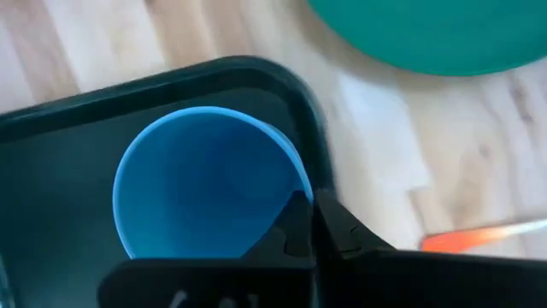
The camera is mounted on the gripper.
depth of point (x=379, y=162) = 9.5 inches.
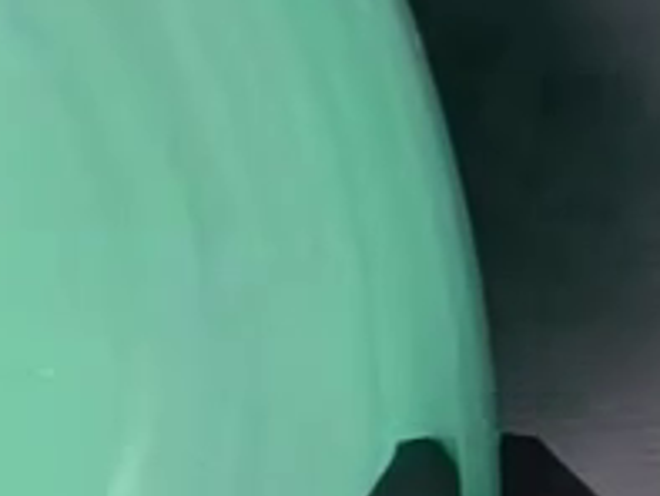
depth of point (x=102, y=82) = 5.8 inches.
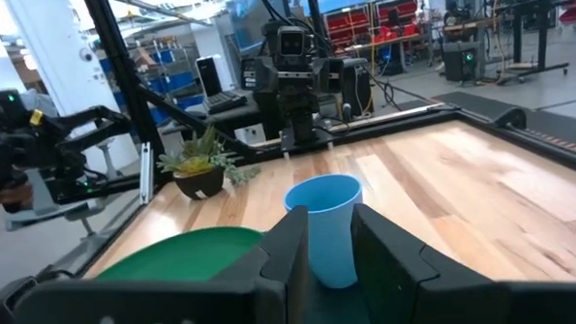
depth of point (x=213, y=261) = 16.1 inches.
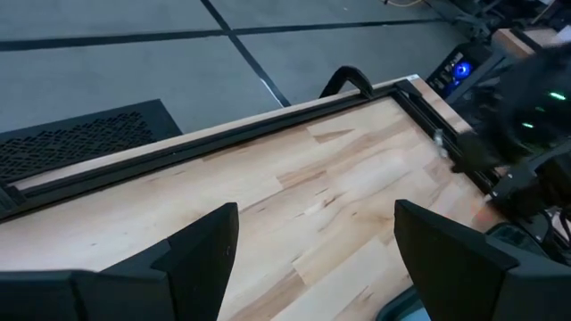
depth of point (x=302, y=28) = 115.3 inches.
